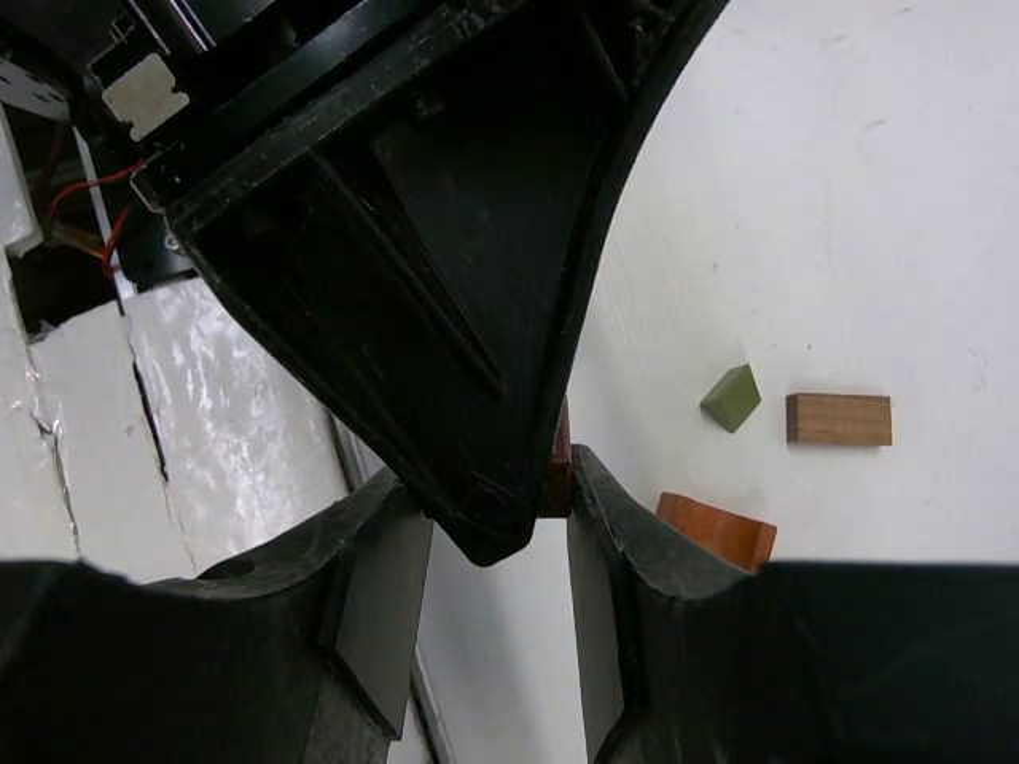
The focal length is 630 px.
the small brown block at <847, 420> real width - 2.9 cm
length of the small brown block at <847, 420> - 6.3 cm
the small brown block at <847, 420> camera depth - 37.0 cm
